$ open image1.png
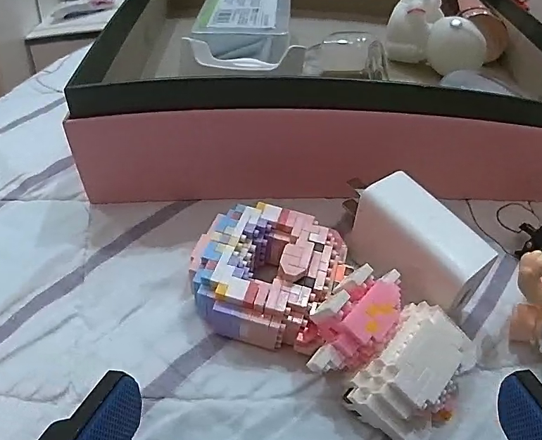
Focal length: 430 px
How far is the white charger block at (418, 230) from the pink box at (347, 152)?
About 51 mm, straight-line.

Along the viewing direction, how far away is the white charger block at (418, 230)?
137 mm from the camera.

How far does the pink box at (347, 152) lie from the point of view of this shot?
About 174 mm.

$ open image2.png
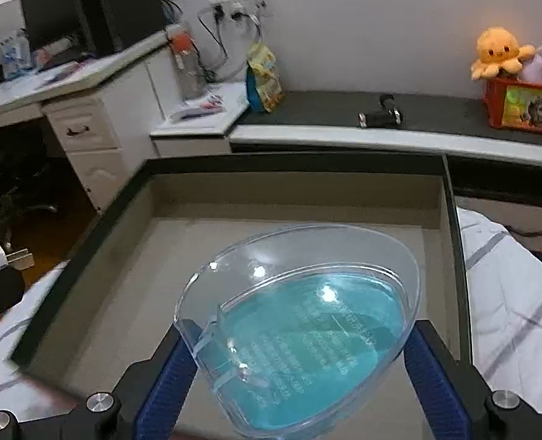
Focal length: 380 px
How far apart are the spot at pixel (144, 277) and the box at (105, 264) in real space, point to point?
36 mm or so.

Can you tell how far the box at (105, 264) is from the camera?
Maybe 302 mm.

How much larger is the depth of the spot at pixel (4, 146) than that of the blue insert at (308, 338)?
Depth difference is 1412 mm.

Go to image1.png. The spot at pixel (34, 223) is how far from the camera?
Around 176 mm.

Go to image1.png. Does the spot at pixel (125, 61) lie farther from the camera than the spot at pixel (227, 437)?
Yes

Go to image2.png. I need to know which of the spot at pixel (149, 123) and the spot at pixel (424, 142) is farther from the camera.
Probably the spot at pixel (149, 123).

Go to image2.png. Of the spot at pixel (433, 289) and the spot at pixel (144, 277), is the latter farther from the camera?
Yes

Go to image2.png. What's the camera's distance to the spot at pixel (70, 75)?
Roughly 1074 mm from the viewpoint.

